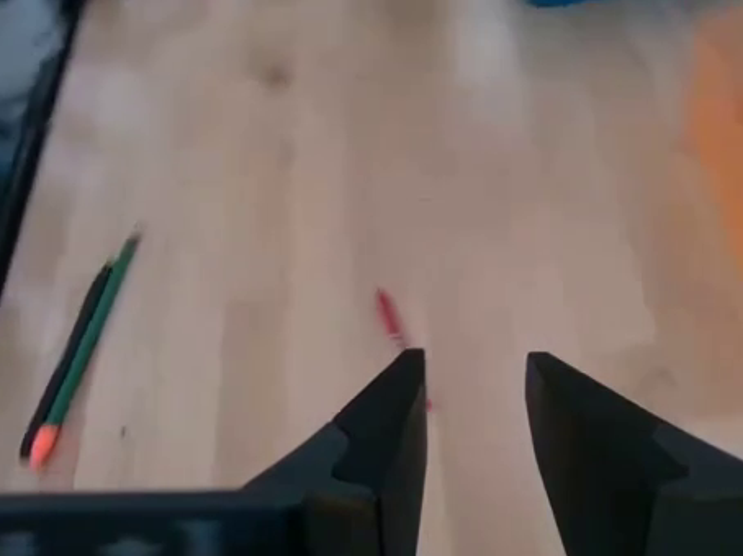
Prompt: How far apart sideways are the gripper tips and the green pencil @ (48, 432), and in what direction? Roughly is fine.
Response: 26 cm to the left.

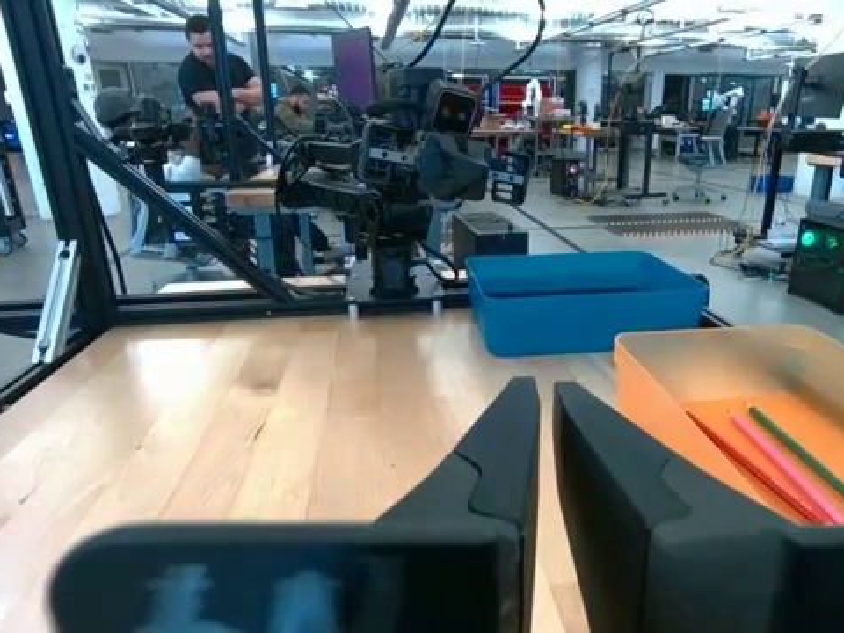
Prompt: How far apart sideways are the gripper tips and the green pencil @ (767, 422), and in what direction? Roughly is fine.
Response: 22 cm to the right.

